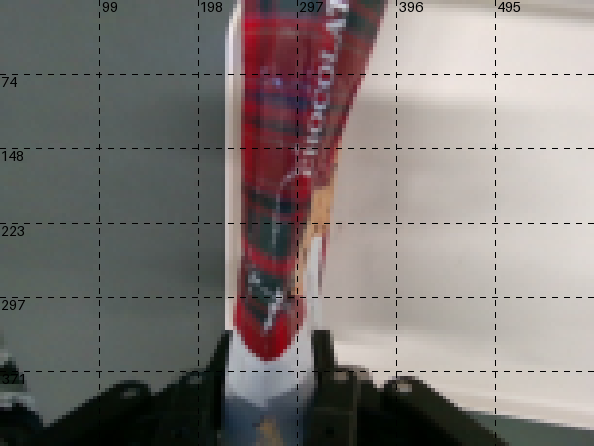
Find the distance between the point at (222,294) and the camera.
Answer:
approximately 273 millimetres
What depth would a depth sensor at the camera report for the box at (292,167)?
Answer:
approximately 78 millimetres
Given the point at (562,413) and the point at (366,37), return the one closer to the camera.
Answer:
the point at (366,37)
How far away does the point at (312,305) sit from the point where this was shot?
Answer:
approximately 143 millimetres
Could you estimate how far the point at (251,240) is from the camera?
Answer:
approximately 86 millimetres
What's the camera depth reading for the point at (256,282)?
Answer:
approximately 89 millimetres
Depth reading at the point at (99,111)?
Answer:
approximately 218 millimetres
